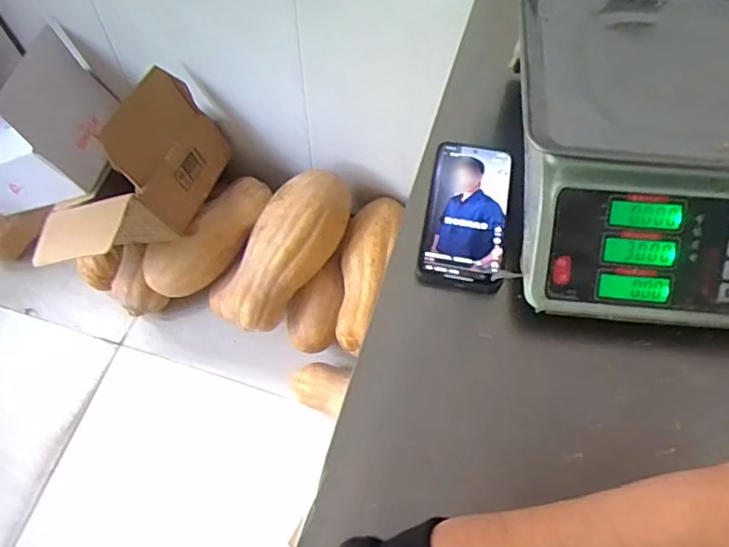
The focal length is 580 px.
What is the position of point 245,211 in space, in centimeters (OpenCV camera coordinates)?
(-25.6, -13.2, 122.0)

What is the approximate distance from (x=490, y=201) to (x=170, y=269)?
2.709 ft

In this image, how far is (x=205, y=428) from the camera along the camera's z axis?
1446 mm

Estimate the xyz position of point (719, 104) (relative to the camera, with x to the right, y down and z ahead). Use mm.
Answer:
(291, -138, 483)

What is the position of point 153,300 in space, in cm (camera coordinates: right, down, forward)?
(-47.6, 6.2, 128.3)

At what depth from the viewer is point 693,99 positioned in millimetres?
485

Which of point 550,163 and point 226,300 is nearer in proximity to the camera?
point 550,163

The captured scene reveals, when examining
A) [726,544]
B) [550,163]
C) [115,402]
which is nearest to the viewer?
[726,544]

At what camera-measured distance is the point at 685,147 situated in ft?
1.524

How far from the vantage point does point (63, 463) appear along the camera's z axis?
1213 millimetres

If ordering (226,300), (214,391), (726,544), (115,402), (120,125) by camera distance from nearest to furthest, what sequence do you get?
1. (726,544)
2. (120,125)
3. (226,300)
4. (115,402)
5. (214,391)

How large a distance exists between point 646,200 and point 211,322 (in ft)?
3.390

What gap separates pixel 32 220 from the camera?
1.365 meters

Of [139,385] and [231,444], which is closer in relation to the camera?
[139,385]

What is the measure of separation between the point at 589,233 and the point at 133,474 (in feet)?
4.032

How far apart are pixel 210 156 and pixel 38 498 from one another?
2.593 feet

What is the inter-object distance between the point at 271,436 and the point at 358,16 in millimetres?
1065

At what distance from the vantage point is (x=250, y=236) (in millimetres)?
1188

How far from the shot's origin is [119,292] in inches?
50.05

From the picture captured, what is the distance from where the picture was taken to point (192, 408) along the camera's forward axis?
144.0 cm

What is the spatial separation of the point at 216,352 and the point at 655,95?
3.541 feet

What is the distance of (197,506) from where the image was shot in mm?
1404

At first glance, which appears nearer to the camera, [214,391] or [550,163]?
[550,163]
